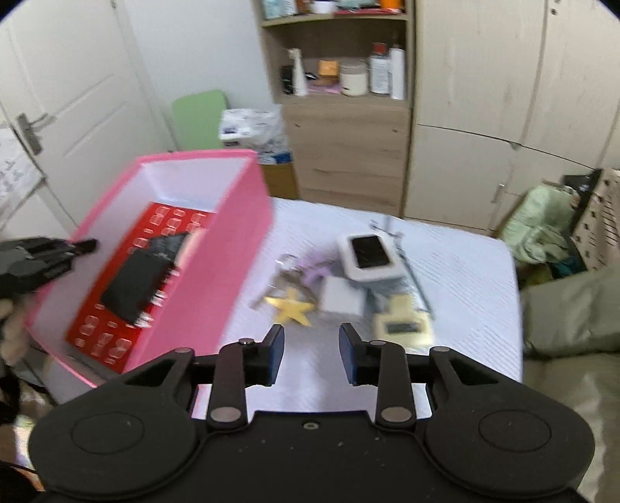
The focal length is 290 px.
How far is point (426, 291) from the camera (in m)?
0.305
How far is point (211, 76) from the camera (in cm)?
119.2
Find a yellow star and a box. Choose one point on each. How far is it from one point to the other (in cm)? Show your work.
Yellow star: at (291, 308), depth ≈ 29.6 cm
Box: at (212, 267), depth ≈ 26.4 cm
Difference across the image ≈ 8.5 cm
Depth difference = 29.6 - 26.4 = 3.2 cm
Distance = √(difference across the image² + depth difference²) = √(8.5² + 3.2²) = 9.1 cm
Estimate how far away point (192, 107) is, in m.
1.330
